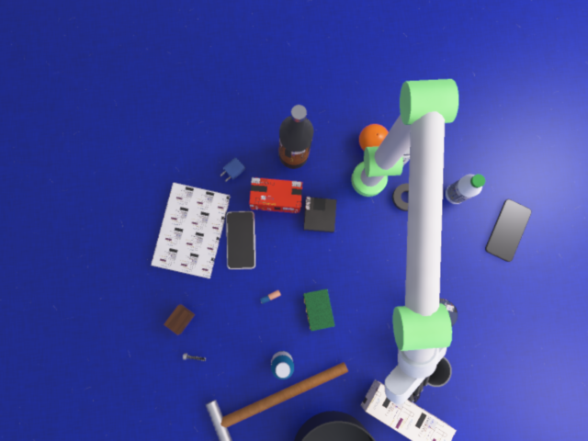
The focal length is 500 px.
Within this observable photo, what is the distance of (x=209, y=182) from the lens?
4.190ft

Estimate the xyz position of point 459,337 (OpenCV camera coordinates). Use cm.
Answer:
(41.0, 29.0, 124.1)

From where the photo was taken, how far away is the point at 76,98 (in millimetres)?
1298

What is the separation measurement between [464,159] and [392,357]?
0.542 meters

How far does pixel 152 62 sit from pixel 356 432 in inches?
41.90

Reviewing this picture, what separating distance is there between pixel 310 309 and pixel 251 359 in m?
0.190

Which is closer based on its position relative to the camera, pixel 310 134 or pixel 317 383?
pixel 310 134

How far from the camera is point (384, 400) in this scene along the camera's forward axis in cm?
114.6

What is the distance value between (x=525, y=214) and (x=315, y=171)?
0.548 m

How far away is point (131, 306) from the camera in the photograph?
122.4cm

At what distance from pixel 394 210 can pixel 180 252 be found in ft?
1.796

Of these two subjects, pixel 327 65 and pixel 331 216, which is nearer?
pixel 331 216

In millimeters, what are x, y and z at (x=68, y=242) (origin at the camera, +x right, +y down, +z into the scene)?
(-558, 53, 1242)

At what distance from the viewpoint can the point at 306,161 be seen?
1286mm

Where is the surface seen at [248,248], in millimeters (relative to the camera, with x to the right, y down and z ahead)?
(-113, 70, 1247)

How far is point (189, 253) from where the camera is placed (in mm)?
1230

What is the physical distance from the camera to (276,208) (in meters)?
1.226

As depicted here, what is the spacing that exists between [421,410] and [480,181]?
0.540 m

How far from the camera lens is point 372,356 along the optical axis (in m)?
1.226

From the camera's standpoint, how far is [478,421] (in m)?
1.212

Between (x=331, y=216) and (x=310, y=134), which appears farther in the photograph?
(x=331, y=216)

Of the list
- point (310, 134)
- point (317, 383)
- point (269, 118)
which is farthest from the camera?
point (269, 118)

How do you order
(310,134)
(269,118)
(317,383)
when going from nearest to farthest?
(310,134), (317,383), (269,118)
